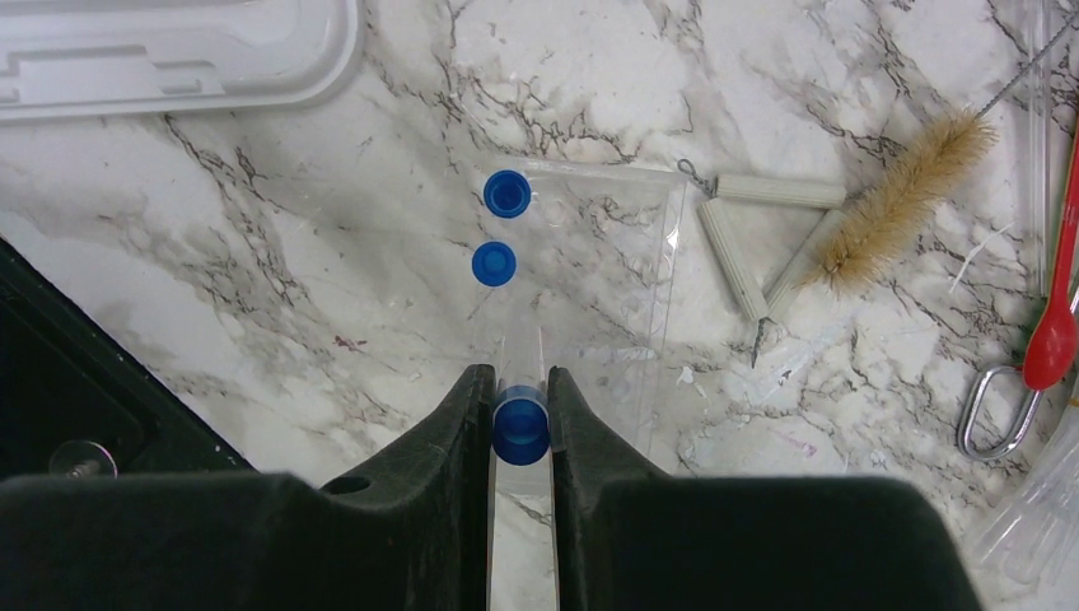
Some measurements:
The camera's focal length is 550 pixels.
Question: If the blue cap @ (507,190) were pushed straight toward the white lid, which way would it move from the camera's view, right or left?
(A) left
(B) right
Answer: A

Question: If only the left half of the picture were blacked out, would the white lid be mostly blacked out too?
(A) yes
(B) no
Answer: A

